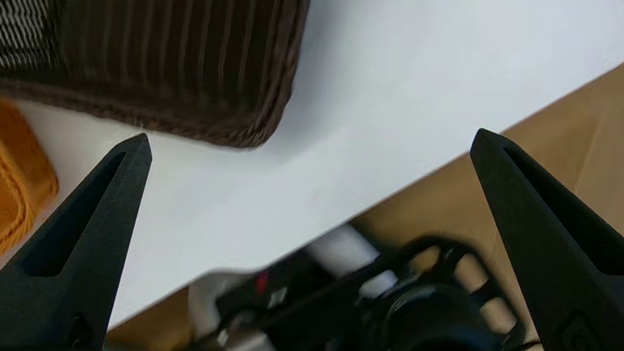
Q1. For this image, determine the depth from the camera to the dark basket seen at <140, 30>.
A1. 40.9 centimetres.

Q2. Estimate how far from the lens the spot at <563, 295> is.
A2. 9.6 centimetres.

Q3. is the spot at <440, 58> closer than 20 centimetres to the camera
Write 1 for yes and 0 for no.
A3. 0

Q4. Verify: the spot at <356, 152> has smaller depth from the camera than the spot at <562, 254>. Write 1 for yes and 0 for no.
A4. 0

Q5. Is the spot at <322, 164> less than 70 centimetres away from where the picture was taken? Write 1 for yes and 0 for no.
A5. 1

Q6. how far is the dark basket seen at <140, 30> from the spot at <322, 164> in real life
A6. 23.2 centimetres.

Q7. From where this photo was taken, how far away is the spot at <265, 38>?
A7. 41.2 centimetres.

